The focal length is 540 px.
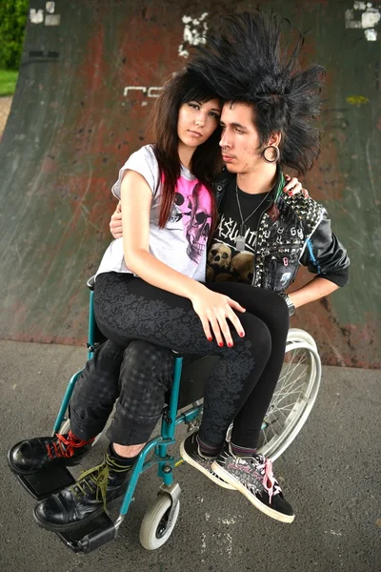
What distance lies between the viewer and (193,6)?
415cm

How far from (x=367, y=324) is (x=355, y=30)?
2.27 meters

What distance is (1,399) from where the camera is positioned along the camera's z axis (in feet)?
8.78

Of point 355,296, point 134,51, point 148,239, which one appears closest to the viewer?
point 148,239

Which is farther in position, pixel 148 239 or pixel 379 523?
pixel 379 523

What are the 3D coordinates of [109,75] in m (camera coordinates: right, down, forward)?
(-0.62, -1.60, 4.14)

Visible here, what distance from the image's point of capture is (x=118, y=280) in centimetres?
182

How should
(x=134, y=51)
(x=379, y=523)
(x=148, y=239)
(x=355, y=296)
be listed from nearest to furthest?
(x=148, y=239) → (x=379, y=523) → (x=355, y=296) → (x=134, y=51)

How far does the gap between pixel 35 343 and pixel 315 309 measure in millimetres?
1670

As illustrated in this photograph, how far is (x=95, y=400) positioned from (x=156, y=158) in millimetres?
855

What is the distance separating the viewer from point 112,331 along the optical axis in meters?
1.78

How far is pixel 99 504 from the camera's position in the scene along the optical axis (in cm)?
179

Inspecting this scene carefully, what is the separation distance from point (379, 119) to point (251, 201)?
235 cm

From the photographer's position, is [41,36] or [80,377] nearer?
[80,377]

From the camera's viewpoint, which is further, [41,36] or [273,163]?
[41,36]

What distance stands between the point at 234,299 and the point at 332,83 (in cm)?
277

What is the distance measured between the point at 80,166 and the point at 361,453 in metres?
2.67

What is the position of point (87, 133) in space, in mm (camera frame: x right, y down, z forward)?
(-760, -1117, 4000)

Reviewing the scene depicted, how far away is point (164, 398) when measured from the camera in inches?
69.9

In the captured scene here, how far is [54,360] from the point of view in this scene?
3.03 metres

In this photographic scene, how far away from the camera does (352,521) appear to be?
6.95 ft

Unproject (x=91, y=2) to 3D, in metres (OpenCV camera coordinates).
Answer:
(-0.78, -2.23, 4.29)

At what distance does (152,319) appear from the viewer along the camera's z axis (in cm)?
166
